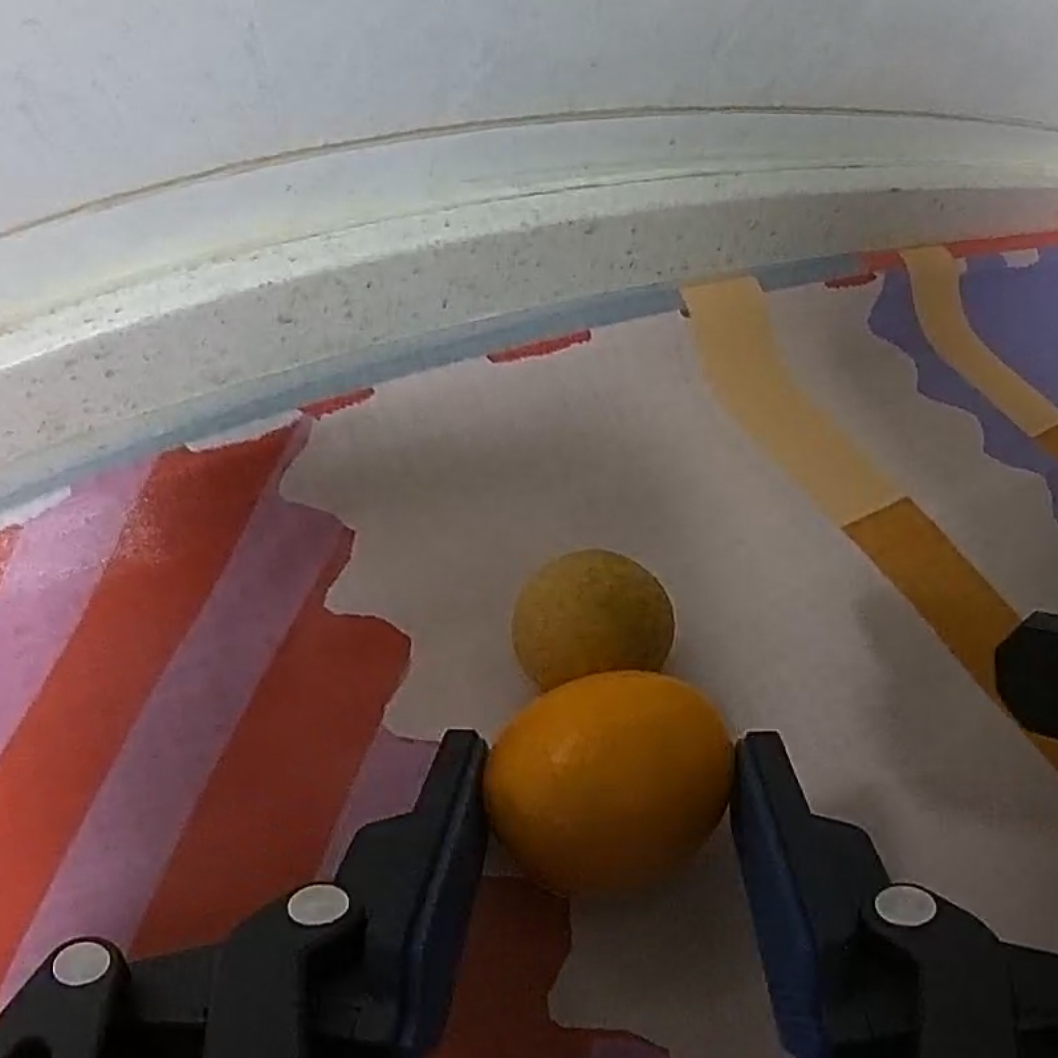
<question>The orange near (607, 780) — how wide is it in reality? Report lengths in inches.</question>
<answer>Approx. 1.4 inches.</answer>
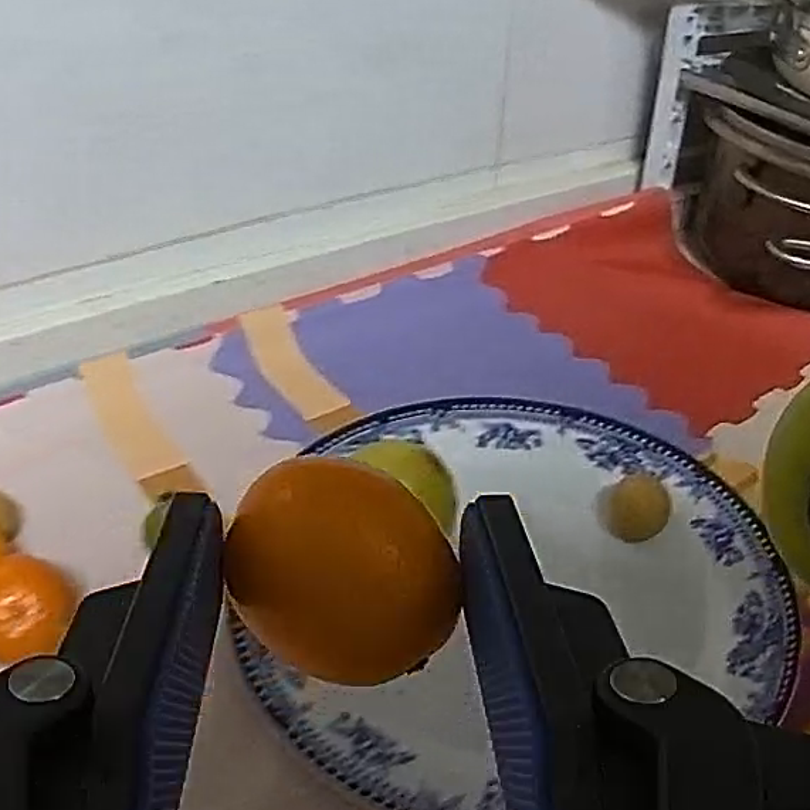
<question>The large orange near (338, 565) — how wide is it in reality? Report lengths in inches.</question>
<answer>Approx. 1.3 inches.</answer>
